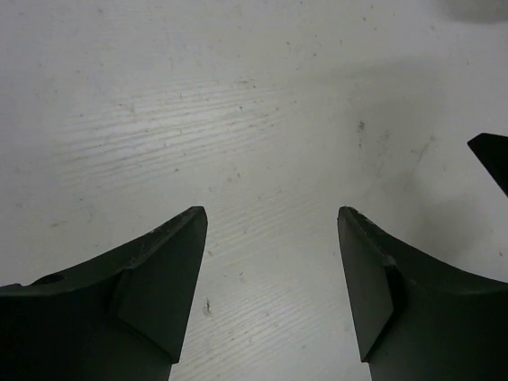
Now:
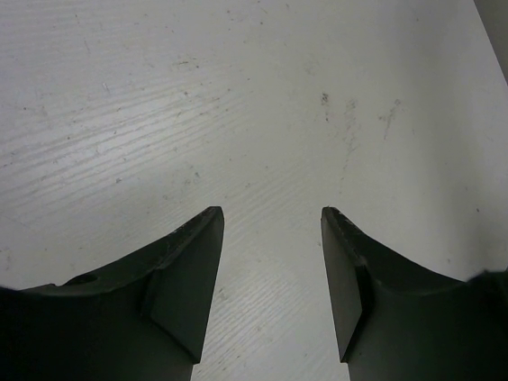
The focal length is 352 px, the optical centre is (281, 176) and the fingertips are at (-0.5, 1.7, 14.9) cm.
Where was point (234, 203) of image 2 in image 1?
[264, 204]
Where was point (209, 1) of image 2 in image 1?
[273, 33]
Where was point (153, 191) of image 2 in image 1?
[201, 182]
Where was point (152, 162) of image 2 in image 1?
[205, 159]
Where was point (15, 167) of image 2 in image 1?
[107, 147]
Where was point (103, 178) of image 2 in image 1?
[166, 165]
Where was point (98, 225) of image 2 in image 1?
[156, 202]
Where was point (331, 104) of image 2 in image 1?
[365, 132]
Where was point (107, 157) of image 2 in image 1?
[171, 150]
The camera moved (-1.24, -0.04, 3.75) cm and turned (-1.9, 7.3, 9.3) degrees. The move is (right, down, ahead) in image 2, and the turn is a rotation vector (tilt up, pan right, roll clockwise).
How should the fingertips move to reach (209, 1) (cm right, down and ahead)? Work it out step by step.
Match in image 1: (273, 33)
Lens distortion: small
Corrected for the turn = (273, 33) rotated by (1.9, -7.3, -9.3) degrees = (203, 24)
Shift in y = 24 - 1 = 23 px
Pixels from centre = 24 - 176 = -152 px
Depth = (focal length * move down - pixels from centre * move ahead) / shift = (352 * (-0.04) - (-152) * 3.75) / 23 = (-14.08 - (-570)) / 23 = 555.92 / 23 = 24.2 cm
Right of the camera = (x - centre x) * depth / focal length = (209 - 281) * 24.2 / 352 = -4.9 cm
Down from the camera = (y - centre y) * depth / focal length = (1 - 176) * 24.2 / 352 = -12.0 cm
Offset = (right, down, depth) - fingertips = (-4.9, -12.0, 24.2) - (-0.5, 1.7, 14.9) = (-4.4, -13.7, 9.3) cm
Between the fingers? no
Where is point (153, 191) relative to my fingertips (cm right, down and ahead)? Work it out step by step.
Match in image 1: (201, 182)
Lens distortion: small
Corrected for the turn = (201, 182) rotated by (1.9, -7.3, -9.3) degrees = (154, 187)
Shift in y = 187 - 191 = -4 px, too small to triangulate
Depth ~ 19.3 cm
Right of the camera = (x - centre x) * depth / focal length = (153 - 281) * 19.3 / 352 = -7.0 cm
Down from the camera = (y - centre y) * depth / focal length = (191 - 176) * 19.3 / 352 = 0.8 cm
Offset = (right, down, depth) - fingertips = (-7.0, 0.8, 19.3) - (-0.5, 1.7, 14.9) = (-6.5, -0.9, 4.4) cm
Between the fingers? no
